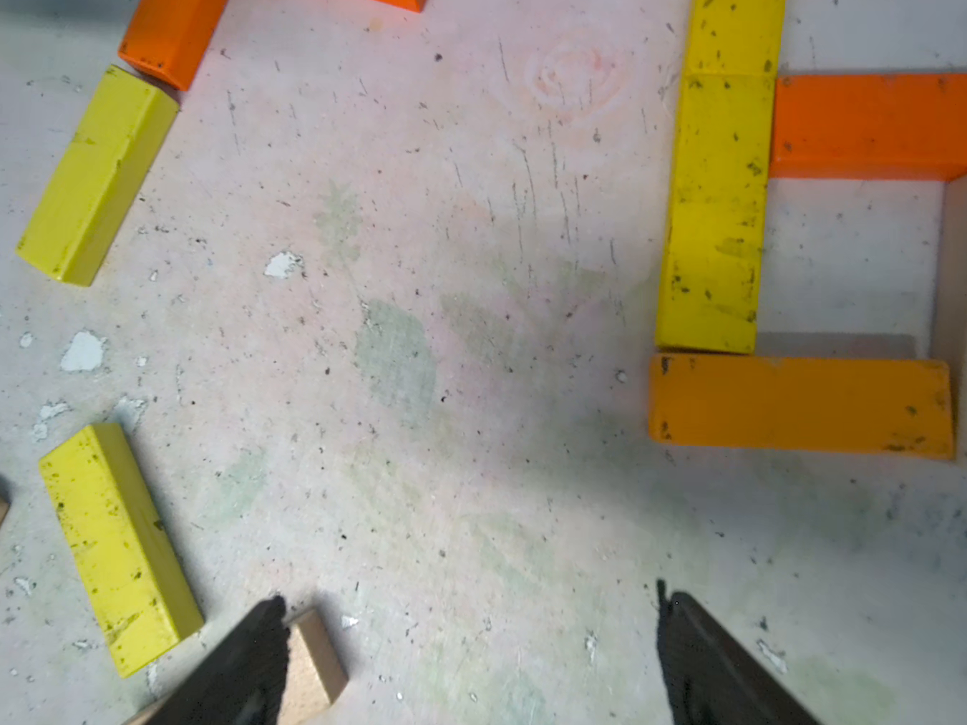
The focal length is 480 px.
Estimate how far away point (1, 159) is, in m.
0.244
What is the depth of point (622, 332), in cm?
18.0
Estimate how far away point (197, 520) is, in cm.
20.1
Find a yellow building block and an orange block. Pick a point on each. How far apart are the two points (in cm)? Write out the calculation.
Yellow building block: pixel (709, 273), depth ≈ 16.4 cm
Orange block: pixel (723, 401), depth ≈ 15.9 cm
Gap in the image plane ≈ 4.0 cm
Depth gap = 16.4 - 15.9 = 0.5 cm
Total distance = √(gap in the image plane² + depth gap²) = √(4.0² + 0.5²) = 4.0 cm
